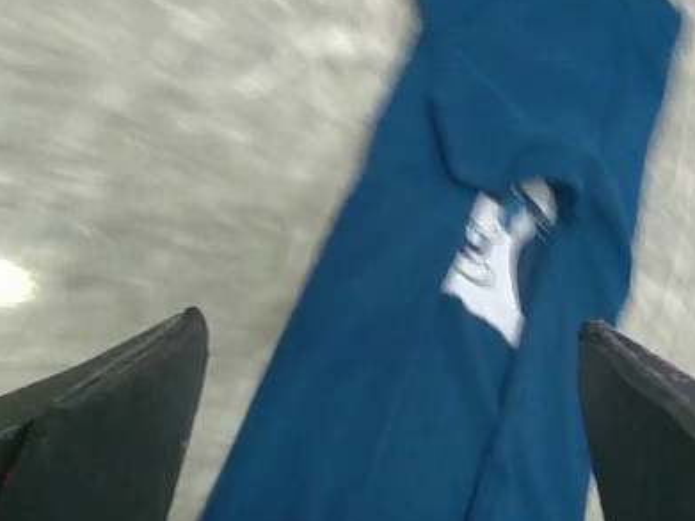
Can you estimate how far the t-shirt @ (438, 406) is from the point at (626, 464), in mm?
about 317 mm
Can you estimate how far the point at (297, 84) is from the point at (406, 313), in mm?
about 152 mm
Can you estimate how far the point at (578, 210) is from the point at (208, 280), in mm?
about 276 mm
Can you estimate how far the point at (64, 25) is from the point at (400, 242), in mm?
about 215 mm
